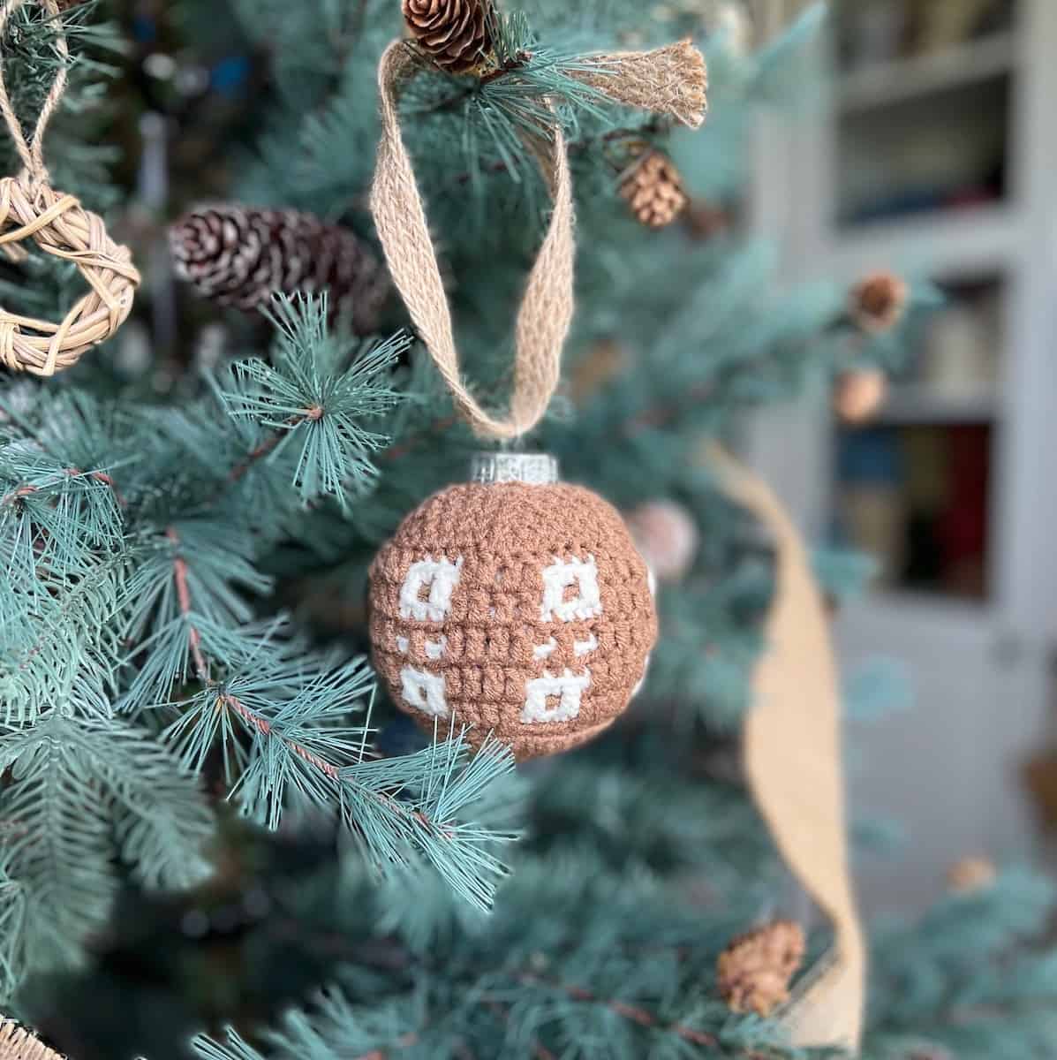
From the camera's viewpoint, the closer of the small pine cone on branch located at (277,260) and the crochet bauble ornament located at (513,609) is the crochet bauble ornament.
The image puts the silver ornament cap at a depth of 0.394 metres.
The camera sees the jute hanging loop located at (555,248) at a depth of 0.388 metres.
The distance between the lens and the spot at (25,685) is 0.352 metres.
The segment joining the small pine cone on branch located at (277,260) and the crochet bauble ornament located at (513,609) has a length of 0.142 metres.
